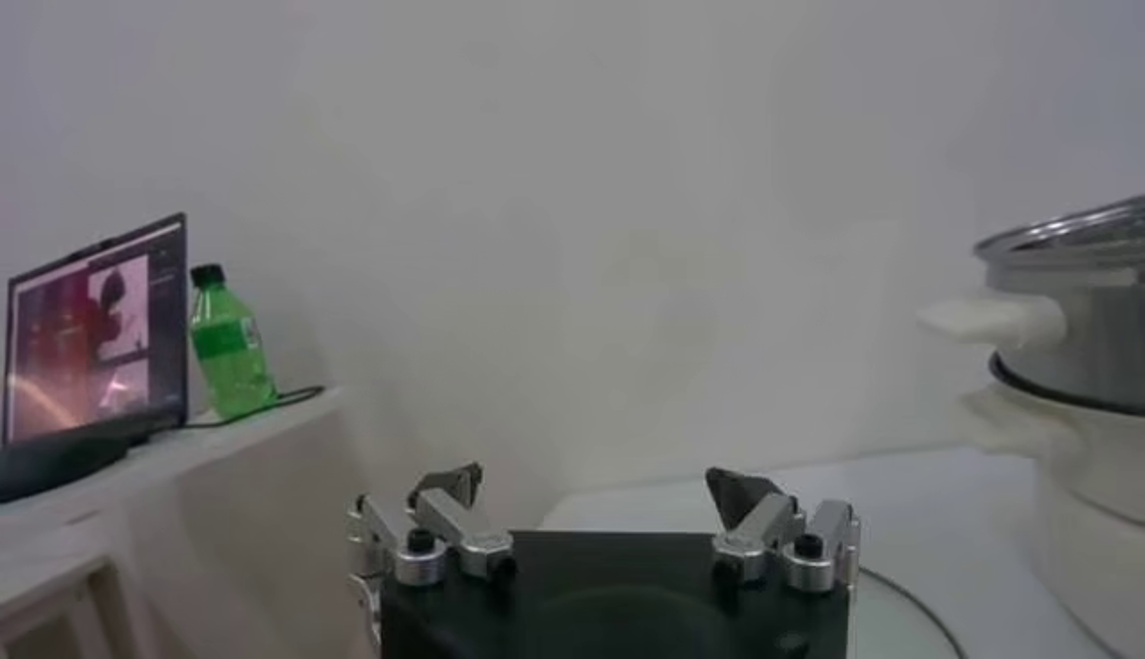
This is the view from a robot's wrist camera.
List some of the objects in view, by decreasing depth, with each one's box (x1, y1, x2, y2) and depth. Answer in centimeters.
1. black laptop: [0, 215, 188, 503], 75.8 cm
2. green plastic bottle: [190, 263, 277, 419], 62.0 cm
3. white electric cooking pot: [920, 197, 1145, 523], 27.0 cm

